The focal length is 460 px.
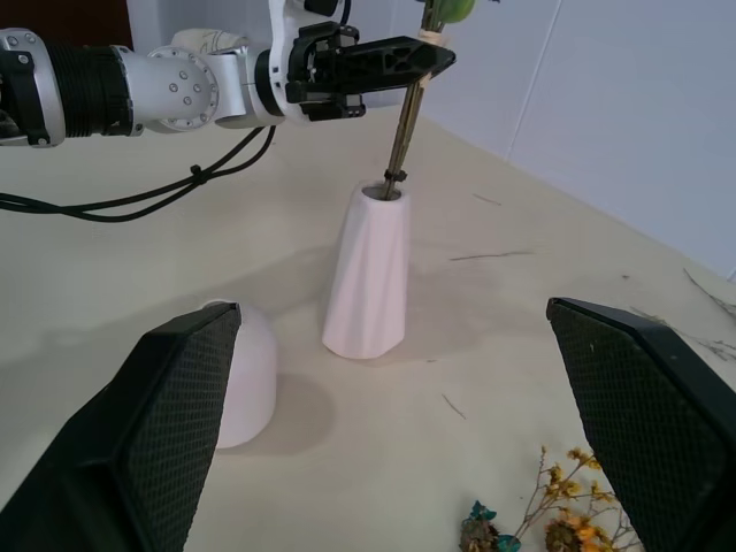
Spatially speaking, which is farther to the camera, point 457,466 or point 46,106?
point 457,466

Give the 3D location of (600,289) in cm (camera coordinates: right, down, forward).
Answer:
(28.2, 2.0, 53.1)

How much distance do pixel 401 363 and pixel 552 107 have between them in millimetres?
564

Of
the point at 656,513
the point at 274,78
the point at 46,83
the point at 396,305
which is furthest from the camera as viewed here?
the point at 396,305

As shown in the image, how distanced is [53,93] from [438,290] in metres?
0.361

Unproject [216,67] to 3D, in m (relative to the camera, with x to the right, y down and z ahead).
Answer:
(-0.103, -0.147, 0.323)

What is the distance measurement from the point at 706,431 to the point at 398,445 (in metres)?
0.288

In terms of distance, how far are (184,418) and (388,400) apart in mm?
300

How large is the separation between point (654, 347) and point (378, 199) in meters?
0.281

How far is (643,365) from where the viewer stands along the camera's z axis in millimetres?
70

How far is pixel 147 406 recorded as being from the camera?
0.061 m

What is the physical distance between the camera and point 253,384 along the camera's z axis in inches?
10.99

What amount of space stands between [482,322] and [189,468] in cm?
40.4

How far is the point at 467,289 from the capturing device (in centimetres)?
49.0

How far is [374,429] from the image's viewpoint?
33.5 cm

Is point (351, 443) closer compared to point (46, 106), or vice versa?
point (46, 106)

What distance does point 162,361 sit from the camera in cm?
6.9

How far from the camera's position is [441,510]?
0.291 meters

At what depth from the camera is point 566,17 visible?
681 mm

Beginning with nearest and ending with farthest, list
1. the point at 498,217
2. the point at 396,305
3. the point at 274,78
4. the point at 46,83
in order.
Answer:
the point at 46,83 < the point at 274,78 < the point at 396,305 < the point at 498,217

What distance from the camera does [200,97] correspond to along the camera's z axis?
1.046 feet

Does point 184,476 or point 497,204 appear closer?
point 184,476

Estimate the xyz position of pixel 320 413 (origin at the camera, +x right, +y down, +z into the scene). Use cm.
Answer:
(-3.1, 10.6, 33.9)
